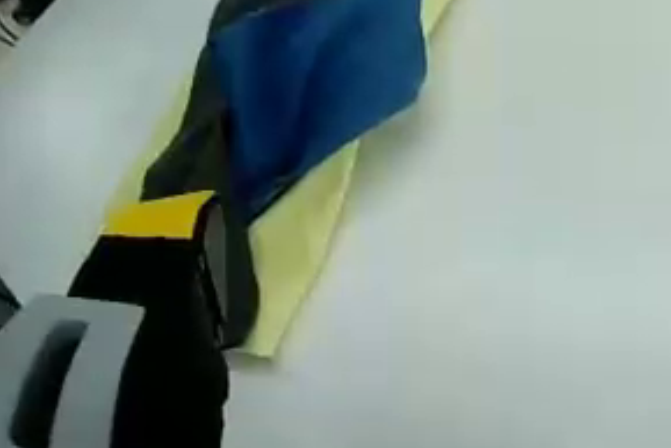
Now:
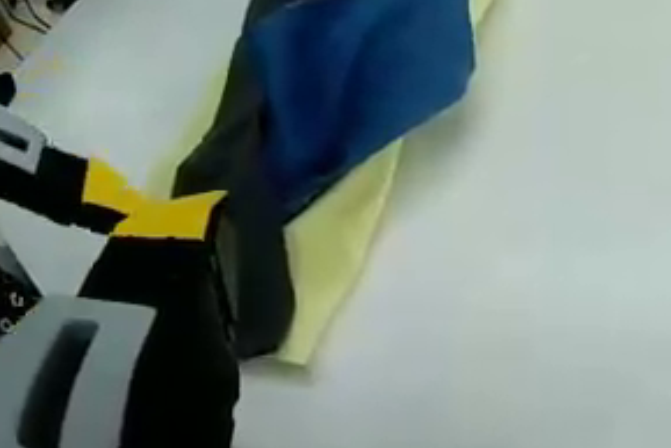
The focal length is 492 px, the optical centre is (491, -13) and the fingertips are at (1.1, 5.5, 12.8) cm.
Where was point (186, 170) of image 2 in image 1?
[154, 174]
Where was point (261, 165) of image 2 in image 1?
[226, 169]
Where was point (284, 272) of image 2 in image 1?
[249, 270]
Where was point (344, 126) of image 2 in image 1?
[303, 131]
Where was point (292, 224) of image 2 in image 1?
[255, 225]
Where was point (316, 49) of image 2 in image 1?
[277, 58]
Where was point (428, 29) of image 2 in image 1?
[382, 38]
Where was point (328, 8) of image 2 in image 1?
[288, 17]
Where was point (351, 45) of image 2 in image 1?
[310, 54]
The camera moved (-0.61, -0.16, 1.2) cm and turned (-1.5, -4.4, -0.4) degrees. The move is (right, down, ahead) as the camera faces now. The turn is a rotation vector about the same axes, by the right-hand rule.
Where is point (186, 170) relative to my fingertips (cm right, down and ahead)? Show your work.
In image 1: (154, 174)
Lens distortion: too large to triangulate
Depth by eye ≈ 21.0 cm
Right of the camera ≈ -16.1 cm
Down from the camera ≈ 9.7 cm
From the fingertips = (right, down, depth) - fingertips = (-16.1, 9.7, 21.0) - (1.1, 5.5, 12.8) = (-17.2, 4.2, 8.2) cm
Between the fingers? no
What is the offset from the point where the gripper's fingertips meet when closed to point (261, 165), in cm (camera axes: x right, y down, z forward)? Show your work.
In image 1: (226, 169)
Lens distortion: too large to triangulate
Depth by eye ≈ 19.4 cm
Right of the camera ≈ -10.4 cm
Down from the camera ≈ 8.1 cm
From the fingertips = (right, down, depth) - fingertips = (-10.4, 8.1, 19.4) - (1.1, 5.5, 12.8) = (-11.5, 2.6, 6.6) cm
Between the fingers? no
